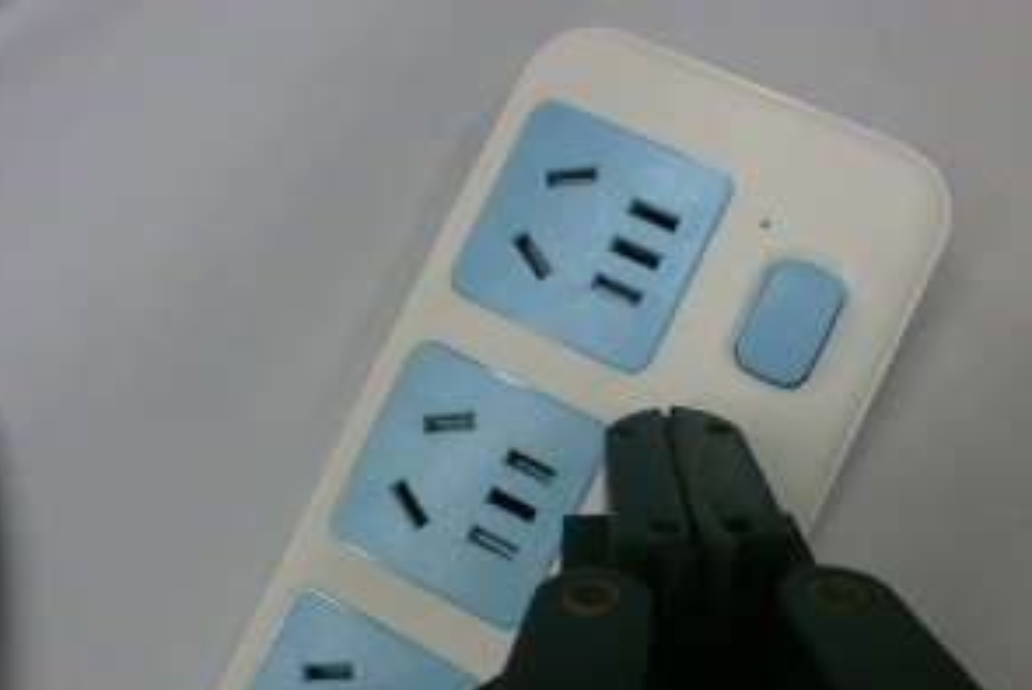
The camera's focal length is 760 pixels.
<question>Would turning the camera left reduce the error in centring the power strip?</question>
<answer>no</answer>
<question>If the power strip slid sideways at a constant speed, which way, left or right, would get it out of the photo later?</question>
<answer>left</answer>
